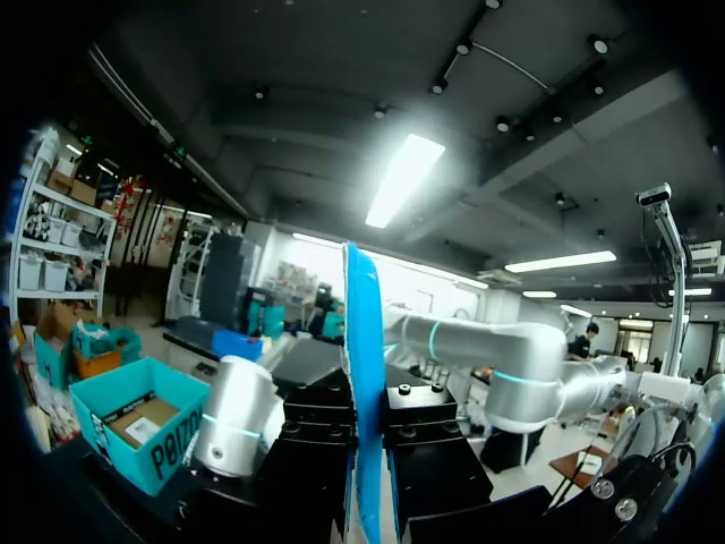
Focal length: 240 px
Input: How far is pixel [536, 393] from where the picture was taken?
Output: 11.1 in
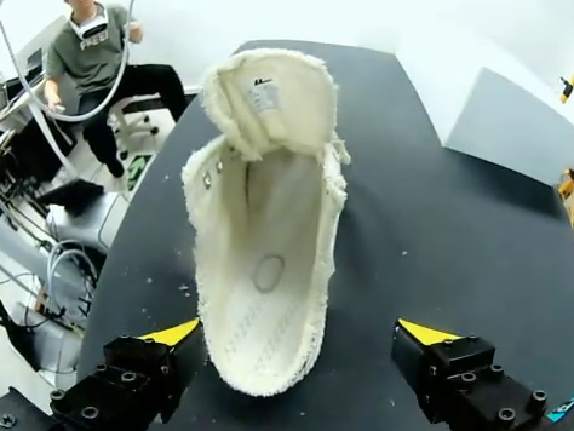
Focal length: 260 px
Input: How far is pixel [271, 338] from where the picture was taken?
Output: 6.5 in
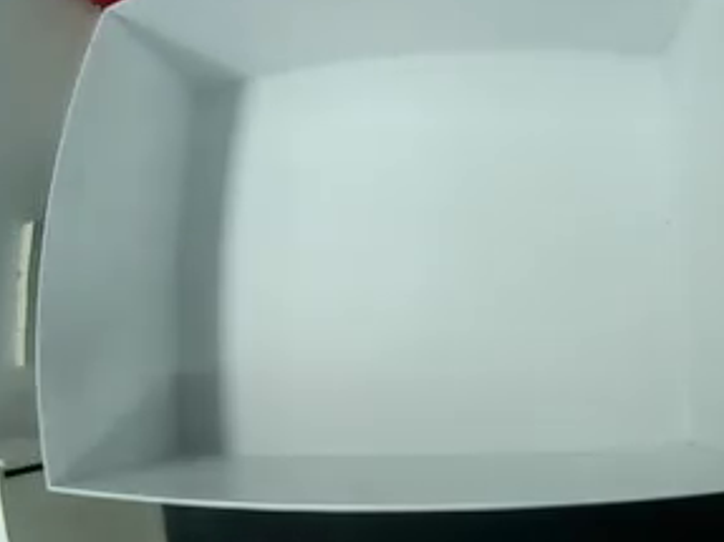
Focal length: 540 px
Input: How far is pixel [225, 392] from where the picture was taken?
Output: 14.7 in
